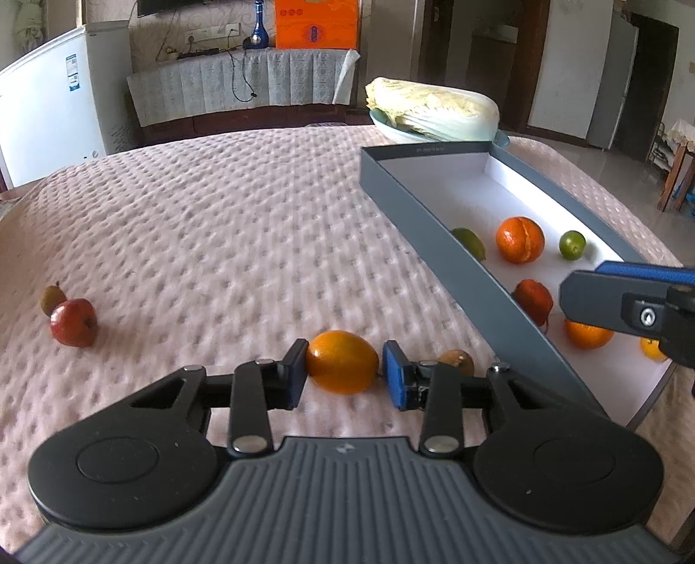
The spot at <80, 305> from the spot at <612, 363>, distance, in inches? 14.3
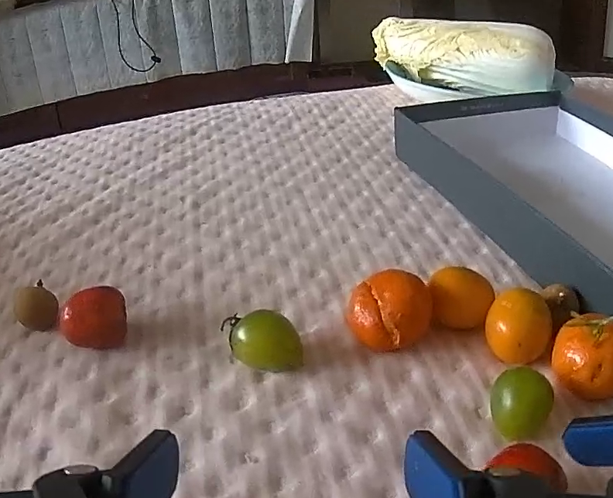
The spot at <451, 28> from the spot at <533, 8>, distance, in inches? 114.8
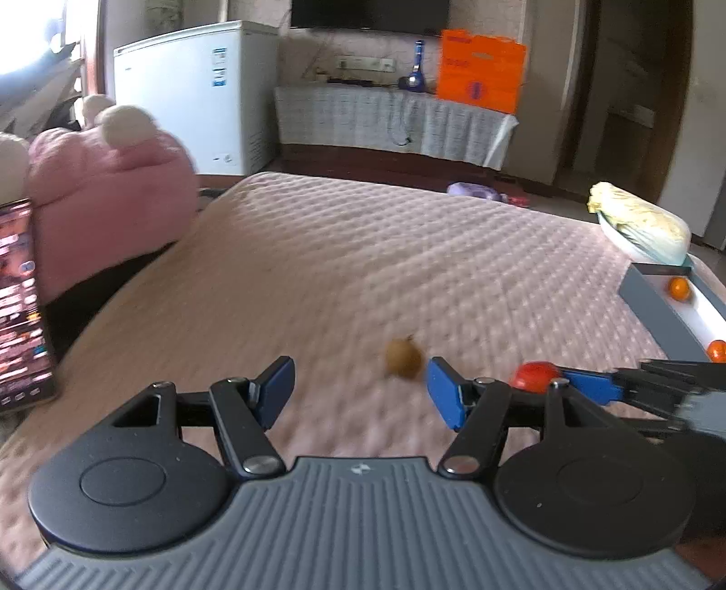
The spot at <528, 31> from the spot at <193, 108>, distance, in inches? 75.7
